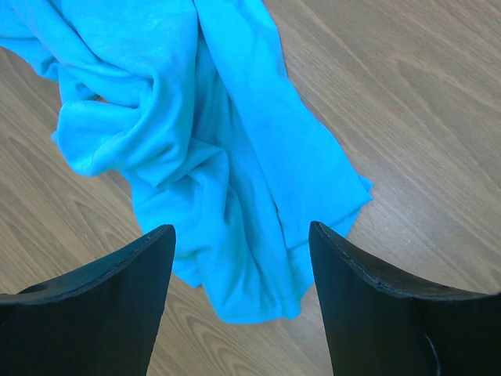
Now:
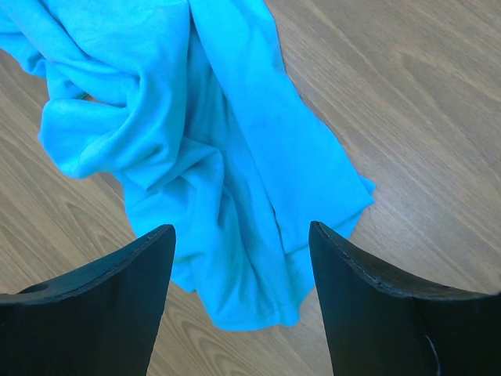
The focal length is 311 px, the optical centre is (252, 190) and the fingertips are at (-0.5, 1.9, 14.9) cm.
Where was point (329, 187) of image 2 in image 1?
[328, 185]
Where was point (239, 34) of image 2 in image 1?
[244, 41]
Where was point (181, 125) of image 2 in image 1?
[189, 126]
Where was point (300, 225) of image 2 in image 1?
[302, 221]
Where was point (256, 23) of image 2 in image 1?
[260, 31]
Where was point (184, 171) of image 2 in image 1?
[191, 170]
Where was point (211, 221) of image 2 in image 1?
[218, 216]
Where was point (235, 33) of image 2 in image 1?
[240, 40]
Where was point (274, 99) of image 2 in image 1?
[277, 102]
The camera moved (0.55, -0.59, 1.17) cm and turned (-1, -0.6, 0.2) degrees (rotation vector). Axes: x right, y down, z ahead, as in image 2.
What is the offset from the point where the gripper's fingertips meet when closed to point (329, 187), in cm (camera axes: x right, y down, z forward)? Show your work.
Same point in image 1: (328, 185)
Lens distortion: small
Corrected for the turn = (328, 185) rotated by (1, 0.6, -0.2) degrees = (331, 179)
Shift in y = 179 - 187 = -8 px, too small to triangulate
Depth by eye ≈ 23.2 cm
Right of the camera = (x - centre x) * depth / focal length = (329 - 252) * 23.2 / 311 = 5.7 cm
Down from the camera = (y - centre y) * depth / focal length = (187 - 190) * 23.2 / 311 = -0.2 cm
From the fingertips = (right, down, depth) - fingertips = (5.7, -0.2, 23.2) - (-0.5, 1.9, 14.9) = (6.2, -2.1, 8.3) cm
Between the fingers? no
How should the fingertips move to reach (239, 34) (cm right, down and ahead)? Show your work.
Same point in image 1: (244, 41)
Lens distortion: small
Corrected for the turn = (244, 41) rotated by (1, 0.6, -0.2) degrees = (247, 34)
Shift in x = 247 - 239 = 8 px, too small to triangulate
Depth by eye ≈ 22.4 cm
Right of the camera = (x - centre x) * depth / focal length = (239 - 252) * 22.4 / 311 = -0.9 cm
Down from the camera = (y - centre y) * depth / focal length = (34 - 190) * 22.4 / 311 = -11.2 cm
From the fingertips = (right, down, depth) - fingertips = (-0.9, -11.2, 22.4) - (-0.5, 1.9, 14.9) = (-0.4, -13.1, 7.5) cm
Between the fingers? no
